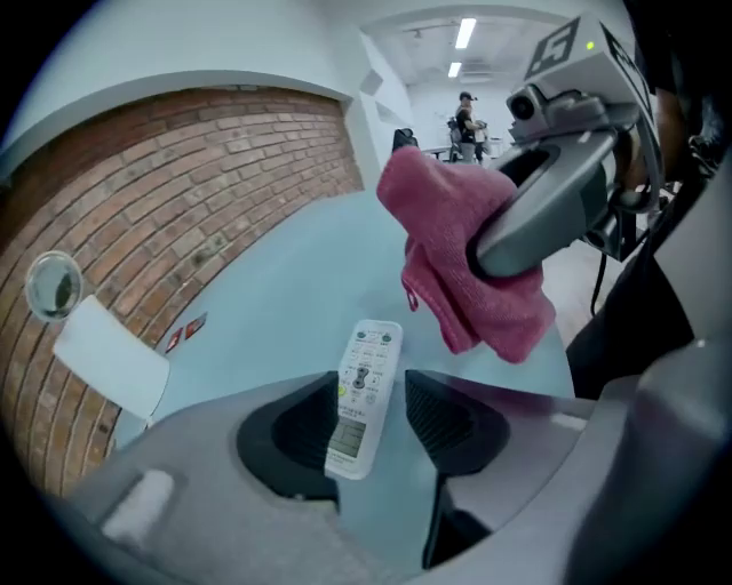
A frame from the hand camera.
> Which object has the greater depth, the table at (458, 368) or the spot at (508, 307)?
the table at (458, 368)
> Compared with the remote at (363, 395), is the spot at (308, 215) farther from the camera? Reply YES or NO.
YES
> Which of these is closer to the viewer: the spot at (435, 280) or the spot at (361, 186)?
the spot at (435, 280)
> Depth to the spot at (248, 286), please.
34.3 centimeters
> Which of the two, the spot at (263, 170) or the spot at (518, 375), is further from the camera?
the spot at (263, 170)
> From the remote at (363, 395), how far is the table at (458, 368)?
8.3 centimeters
